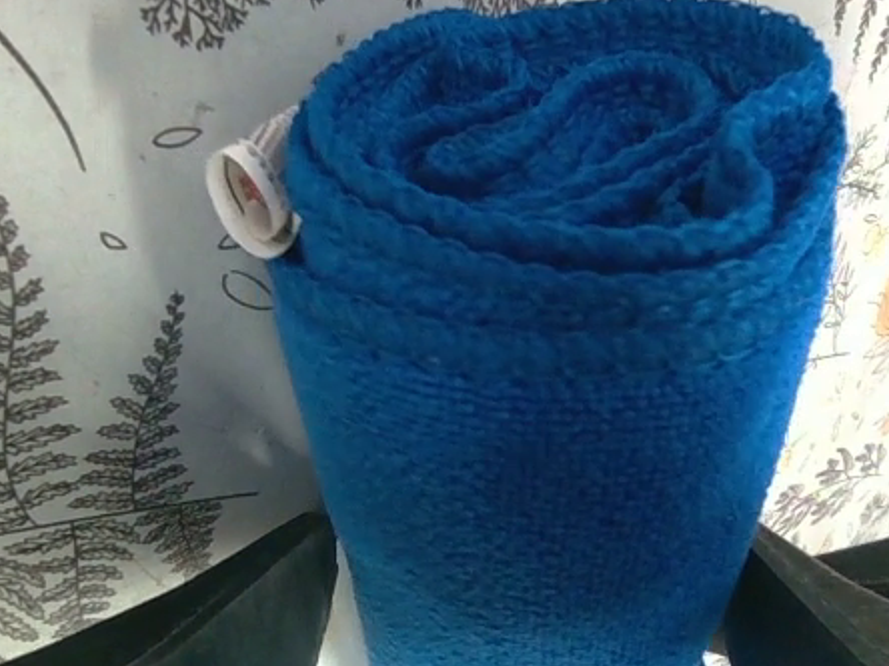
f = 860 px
Q1. To get my fingers lined up with the royal blue towel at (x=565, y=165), which way and how far do I move sideways?
A1. Right: 0.6 centimetres.

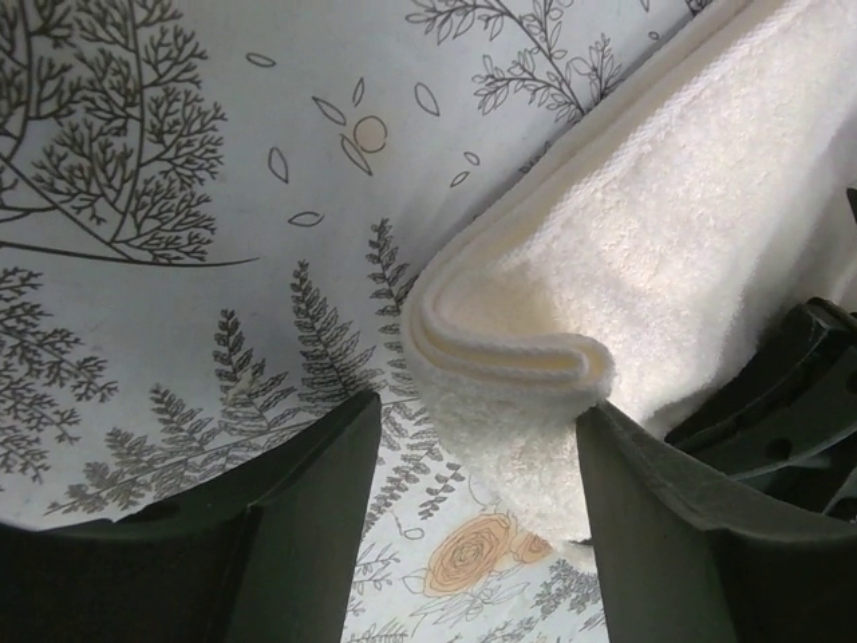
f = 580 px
Q2. To get my fingers lined up with the towel at (x=603, y=294), which way and how far do I move sideways?
1: left: 3.4 centimetres
2: right: 3.4 centimetres
A2. 2

